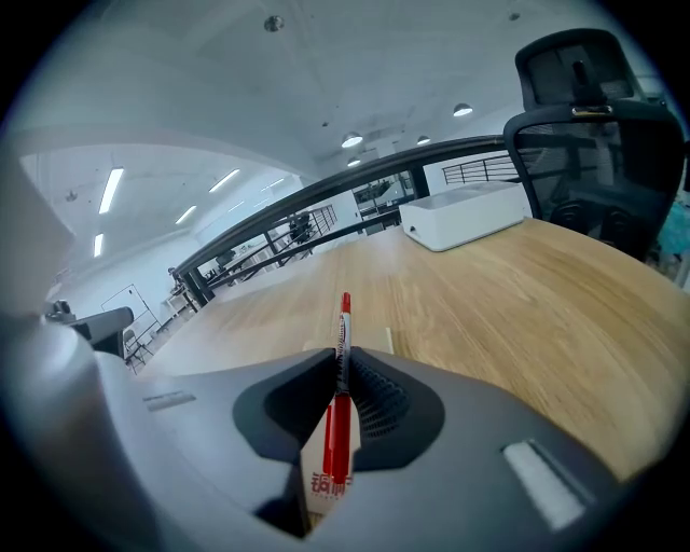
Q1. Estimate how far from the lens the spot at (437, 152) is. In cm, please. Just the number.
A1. 53.5

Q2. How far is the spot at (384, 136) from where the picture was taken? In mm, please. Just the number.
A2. 4605

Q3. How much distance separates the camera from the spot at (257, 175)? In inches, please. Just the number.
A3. 160.4

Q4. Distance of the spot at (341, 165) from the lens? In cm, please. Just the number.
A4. 542.0

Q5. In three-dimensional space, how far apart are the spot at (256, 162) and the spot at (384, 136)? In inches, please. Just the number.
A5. 179.4

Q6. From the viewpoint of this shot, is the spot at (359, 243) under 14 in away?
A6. No.

